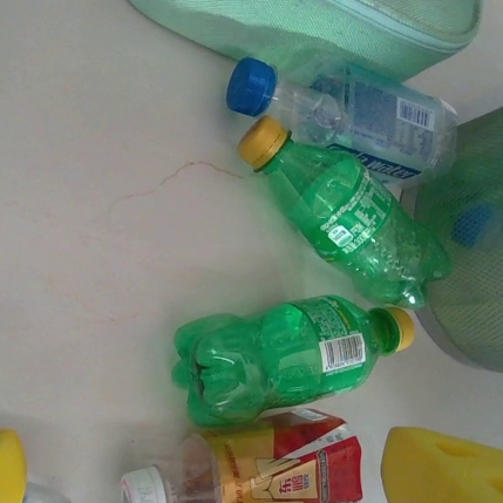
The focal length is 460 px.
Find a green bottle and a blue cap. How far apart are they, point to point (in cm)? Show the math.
Green bottle: pixel (300, 352), depth ≈ 24.9 cm
Blue cap: pixel (253, 81), depth ≈ 27.3 cm
Gap across the image ≈ 15.9 cm
Depth gap = 27.3 − 24.9 = 2.4 cm
Straight-line distance = √(gap across the image² + depth gap²) = √(15.9² + 2.4²) = 16.1 cm
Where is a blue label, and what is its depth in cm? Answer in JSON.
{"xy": [375, 164], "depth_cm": 30.9}
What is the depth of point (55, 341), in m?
0.255
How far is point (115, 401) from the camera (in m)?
0.266
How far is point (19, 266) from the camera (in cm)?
25.1
